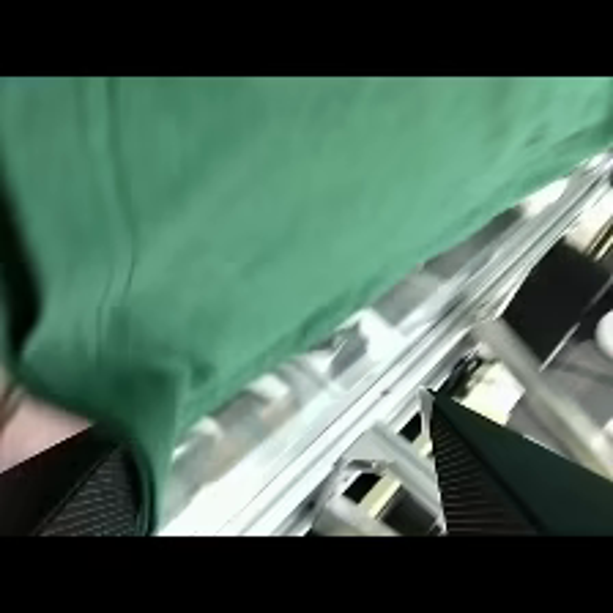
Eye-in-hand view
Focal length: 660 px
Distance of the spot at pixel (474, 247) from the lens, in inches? I'd say 19.8 inches.
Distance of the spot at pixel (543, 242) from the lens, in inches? I'd say 27.7 inches.
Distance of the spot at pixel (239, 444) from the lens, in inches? I'd say 13.8 inches.
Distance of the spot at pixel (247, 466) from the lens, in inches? I'd say 14.5 inches.
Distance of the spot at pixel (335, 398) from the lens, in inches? I'd say 16.8 inches.
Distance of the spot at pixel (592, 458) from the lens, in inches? I'd say 20.4 inches.
